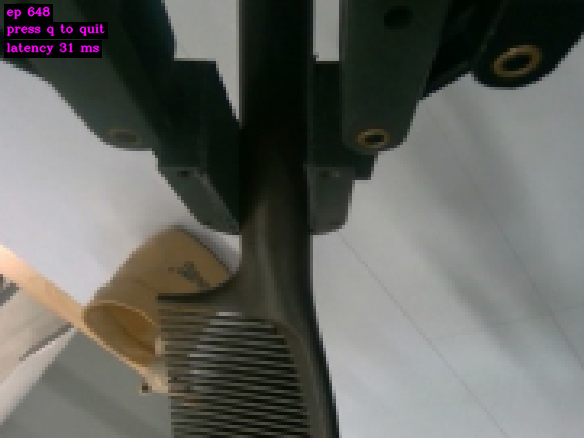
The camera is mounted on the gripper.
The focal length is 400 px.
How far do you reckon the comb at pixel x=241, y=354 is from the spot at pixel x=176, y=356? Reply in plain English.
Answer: It comes to 1.7 cm.
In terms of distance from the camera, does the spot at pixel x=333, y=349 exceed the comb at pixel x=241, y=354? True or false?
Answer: true
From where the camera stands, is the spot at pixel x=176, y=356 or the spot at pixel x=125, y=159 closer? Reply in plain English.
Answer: The spot at pixel x=176, y=356 is in front.
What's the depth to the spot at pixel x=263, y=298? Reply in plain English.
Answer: I'd estimate 9.0 cm.
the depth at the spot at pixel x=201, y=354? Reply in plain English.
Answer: Its depth is about 9.6 cm.
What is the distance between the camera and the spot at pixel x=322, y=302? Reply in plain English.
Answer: Approximately 32.0 cm.
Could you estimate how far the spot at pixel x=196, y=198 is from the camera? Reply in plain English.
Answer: About 8.2 cm from the camera.
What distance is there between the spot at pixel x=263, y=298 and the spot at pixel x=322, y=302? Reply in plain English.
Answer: approx 23.8 cm
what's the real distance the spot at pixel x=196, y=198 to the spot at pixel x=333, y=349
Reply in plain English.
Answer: Roughly 30.6 cm in a straight line.
